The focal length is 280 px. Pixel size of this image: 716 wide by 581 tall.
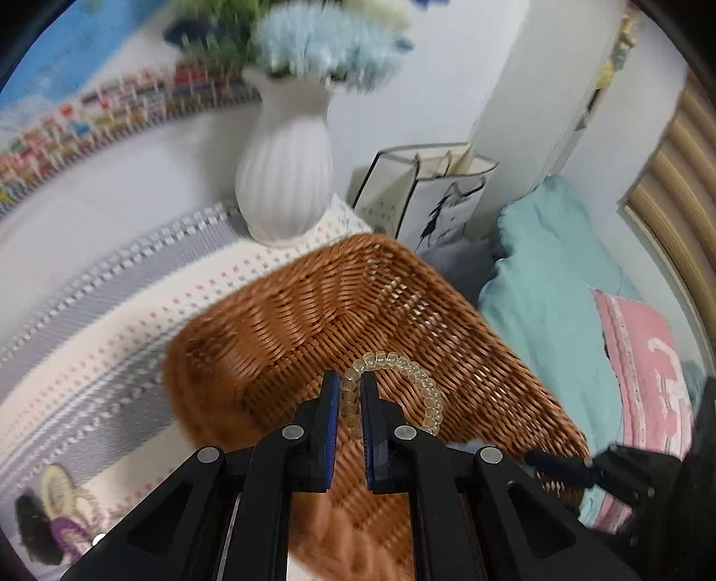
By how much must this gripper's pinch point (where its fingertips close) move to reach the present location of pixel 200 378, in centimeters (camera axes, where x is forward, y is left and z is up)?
(0.4, 8.5, -0.6)

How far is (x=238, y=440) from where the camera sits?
0.425 ft

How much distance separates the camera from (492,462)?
6.1 cm

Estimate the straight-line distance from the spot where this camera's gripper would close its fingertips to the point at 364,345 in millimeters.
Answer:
87

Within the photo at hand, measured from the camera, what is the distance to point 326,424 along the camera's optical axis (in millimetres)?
86

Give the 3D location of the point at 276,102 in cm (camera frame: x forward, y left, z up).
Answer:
(15.2, 5.4, 14.5)

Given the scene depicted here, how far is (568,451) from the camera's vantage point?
0.154m

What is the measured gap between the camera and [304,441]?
0.076 meters

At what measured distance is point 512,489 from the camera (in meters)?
0.053

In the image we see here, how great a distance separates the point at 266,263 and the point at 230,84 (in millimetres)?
188

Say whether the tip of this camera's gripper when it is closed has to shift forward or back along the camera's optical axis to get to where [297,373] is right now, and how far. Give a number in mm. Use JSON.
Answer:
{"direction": "forward", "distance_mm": 62}

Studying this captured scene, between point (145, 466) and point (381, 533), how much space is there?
176mm

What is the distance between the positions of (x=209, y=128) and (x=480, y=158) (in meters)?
0.538

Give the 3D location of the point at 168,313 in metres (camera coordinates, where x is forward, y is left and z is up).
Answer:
(0.203, 0.160, -0.008)

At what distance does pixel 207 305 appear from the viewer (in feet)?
0.715

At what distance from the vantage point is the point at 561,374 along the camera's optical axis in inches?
10.50

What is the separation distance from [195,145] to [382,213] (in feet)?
1.041

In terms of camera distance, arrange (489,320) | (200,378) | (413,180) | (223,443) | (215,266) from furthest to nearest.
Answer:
(413,180) → (489,320) → (215,266) → (200,378) → (223,443)

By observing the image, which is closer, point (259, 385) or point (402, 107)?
point (259, 385)

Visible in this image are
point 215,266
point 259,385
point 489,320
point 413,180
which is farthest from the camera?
point 413,180

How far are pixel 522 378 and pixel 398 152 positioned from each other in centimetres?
37.1

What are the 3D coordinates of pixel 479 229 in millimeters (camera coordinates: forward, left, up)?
(692, -355, 210)

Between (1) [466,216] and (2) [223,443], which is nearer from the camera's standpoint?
(2) [223,443]

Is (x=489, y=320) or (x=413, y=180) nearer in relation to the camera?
(x=489, y=320)

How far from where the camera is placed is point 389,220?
428 millimetres

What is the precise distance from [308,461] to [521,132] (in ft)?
2.398

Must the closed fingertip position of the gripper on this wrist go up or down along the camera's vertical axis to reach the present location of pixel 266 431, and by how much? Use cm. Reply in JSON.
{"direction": "down", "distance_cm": 4.8}
